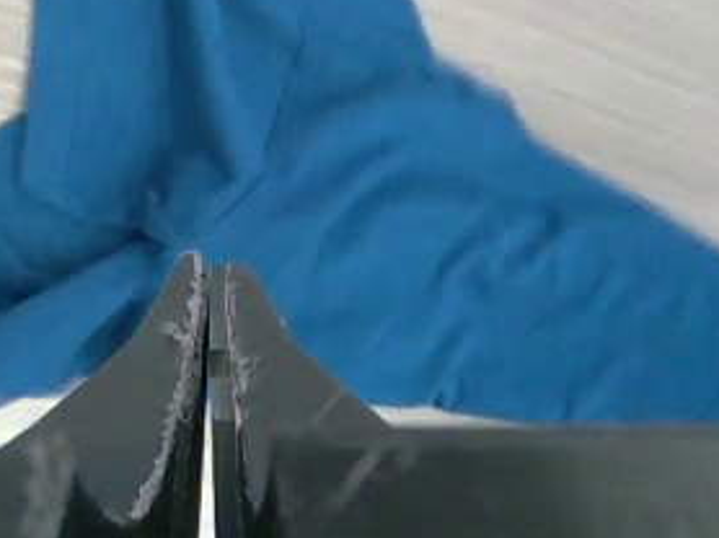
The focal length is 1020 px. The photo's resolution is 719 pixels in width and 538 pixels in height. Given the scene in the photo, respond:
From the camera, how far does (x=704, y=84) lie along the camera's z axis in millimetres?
719

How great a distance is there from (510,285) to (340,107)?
14.3 cm

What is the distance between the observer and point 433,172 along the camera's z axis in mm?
558

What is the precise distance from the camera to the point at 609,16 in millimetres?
677

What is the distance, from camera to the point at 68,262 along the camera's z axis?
1.529ft

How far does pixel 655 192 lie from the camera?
678 mm

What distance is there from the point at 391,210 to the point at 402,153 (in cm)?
3.2

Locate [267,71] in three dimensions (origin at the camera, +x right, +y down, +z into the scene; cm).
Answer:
(-4.9, -10.6, 53.6)

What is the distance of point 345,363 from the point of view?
0.532 m

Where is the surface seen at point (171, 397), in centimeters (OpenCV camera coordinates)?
(-1.7, 1.2, 9.3)

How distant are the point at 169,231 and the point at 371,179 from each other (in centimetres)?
11.4

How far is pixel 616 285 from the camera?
610 mm

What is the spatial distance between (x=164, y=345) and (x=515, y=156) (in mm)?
501

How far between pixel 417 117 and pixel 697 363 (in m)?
0.213

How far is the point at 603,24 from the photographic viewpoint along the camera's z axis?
674 mm

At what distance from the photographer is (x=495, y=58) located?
622 millimetres

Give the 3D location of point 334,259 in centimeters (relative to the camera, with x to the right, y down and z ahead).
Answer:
(-1.3, -0.5, 51.8)

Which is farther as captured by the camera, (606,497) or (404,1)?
(404,1)

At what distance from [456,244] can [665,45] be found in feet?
0.817

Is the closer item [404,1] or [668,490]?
[668,490]
